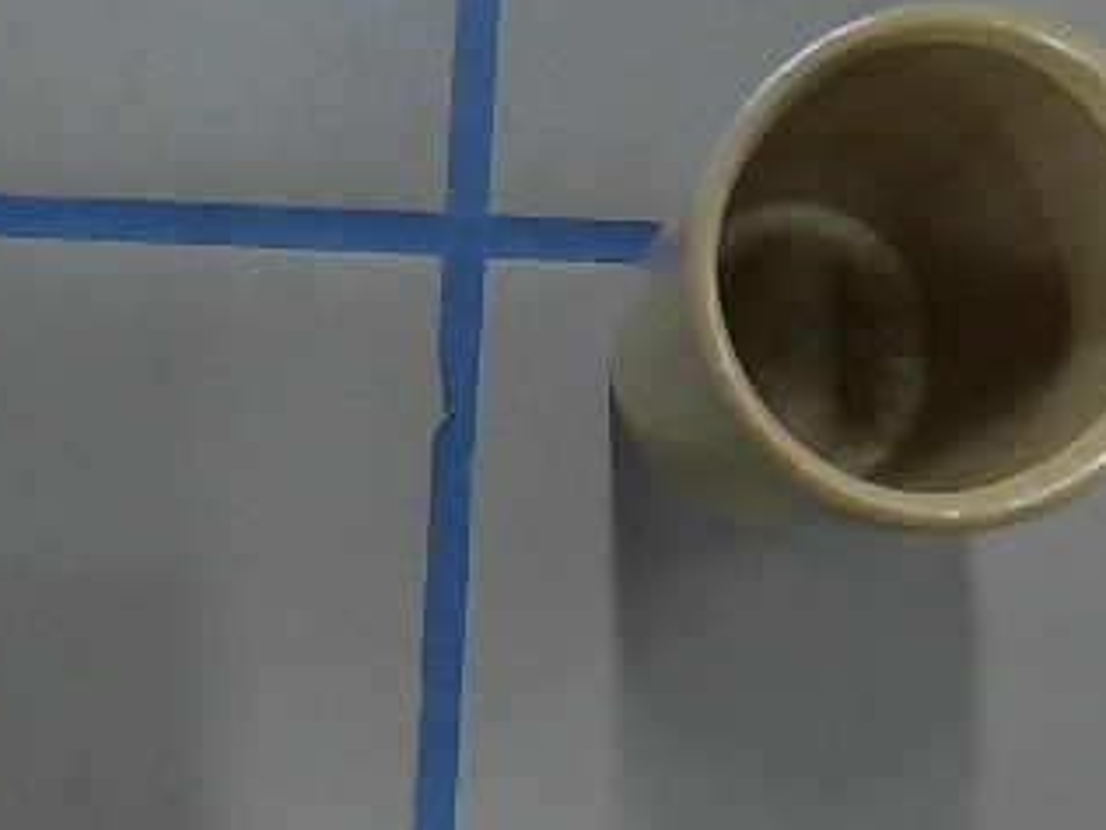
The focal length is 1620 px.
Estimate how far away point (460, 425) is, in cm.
38.7
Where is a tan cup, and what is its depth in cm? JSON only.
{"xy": [929, 257], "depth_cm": 36.5}
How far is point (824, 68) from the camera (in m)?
0.260
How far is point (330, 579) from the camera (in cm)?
38.9
